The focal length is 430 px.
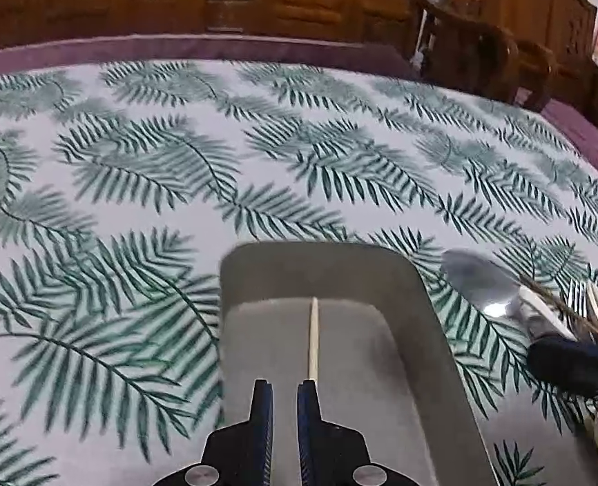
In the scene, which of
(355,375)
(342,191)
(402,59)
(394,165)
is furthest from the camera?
(402,59)

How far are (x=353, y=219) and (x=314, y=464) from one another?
307 mm

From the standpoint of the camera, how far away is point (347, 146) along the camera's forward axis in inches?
18.66

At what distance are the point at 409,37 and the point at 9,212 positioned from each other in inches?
51.03

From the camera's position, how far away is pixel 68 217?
0.323m

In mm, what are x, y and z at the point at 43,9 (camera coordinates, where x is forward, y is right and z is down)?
(996, -770, -751)

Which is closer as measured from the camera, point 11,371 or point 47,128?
point 11,371

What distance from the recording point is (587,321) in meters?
0.327

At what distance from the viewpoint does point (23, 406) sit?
19.9cm

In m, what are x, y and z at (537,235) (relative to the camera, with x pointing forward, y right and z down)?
(0.423, 0.267, -0.014)

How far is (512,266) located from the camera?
1.222 ft

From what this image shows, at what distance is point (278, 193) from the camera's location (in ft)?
1.275

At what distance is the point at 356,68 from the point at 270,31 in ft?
1.040

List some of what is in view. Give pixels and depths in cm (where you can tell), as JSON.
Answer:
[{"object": "tablecloth", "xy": [94, 259], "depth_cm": 29.3}, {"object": "grey oblong tray", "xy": [326, 254], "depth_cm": 27.0}, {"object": "metal spoon", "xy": [476, 278]}, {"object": "single wooden chopstick", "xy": [313, 343]}]

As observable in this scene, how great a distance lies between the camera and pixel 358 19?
1.209 metres

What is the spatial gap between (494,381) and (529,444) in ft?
0.178

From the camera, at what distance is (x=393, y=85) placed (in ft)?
2.231

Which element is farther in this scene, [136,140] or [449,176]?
[449,176]
